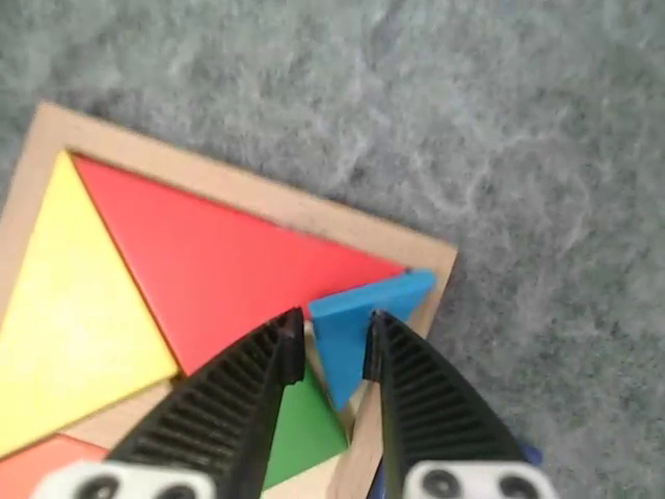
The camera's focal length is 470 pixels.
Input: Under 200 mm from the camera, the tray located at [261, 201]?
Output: Yes.
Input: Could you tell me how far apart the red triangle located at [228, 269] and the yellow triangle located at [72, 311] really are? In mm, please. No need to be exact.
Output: About 44 mm.
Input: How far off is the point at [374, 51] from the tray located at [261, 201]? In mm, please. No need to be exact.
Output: About 56 mm.
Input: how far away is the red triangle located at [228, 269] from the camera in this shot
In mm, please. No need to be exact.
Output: About 133 mm.
